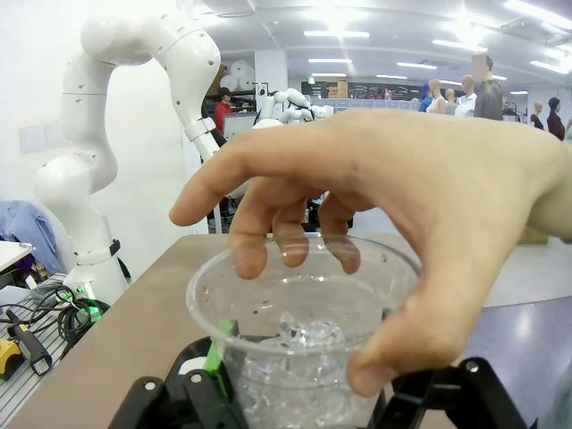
[request] Quick one: depth of the iced cup seen at (x=296, y=304), in centimetres? Reply in plain English.
[reply] From the lens, the iced cup seen at (x=296, y=304) is about 16.4 centimetres away.
[request] What distance separates the iced cup seen at (x=296, y=304) from the surface at (x=536, y=407), in centimetres? Reply in plain English.
[reply] Straight-line distance, the iced cup seen at (x=296, y=304) to the surface at (x=536, y=407): 173.9 centimetres.
[request] What's the depth to the surface at (x=156, y=289), in centimetres? Reply in plain English.
[reply] In camera coordinates, the surface at (x=156, y=289) has a depth of 58.1 centimetres.
[request] What's the depth to the surface at (x=536, y=407), in centimetres? Reply in plain English.
[reply] From where the picture was taken, the surface at (x=536, y=407) is about 104.7 centimetres away.
[request] Please tell me the depth of the surface at (x=223, y=78) as seen from the camera. I need it in centimetres. Reply in plain English.
[reply] In this image, the depth of the surface at (x=223, y=78) is roughly 519.9 centimetres.
[request] Tell me which of the surface at (x=304, y=258) and the surface at (x=331, y=61) is more distant from the lens. Reply in plain English.
[reply] Of the pair the surface at (x=304, y=258) and the surface at (x=331, y=61), the one farther out is the surface at (x=331, y=61).
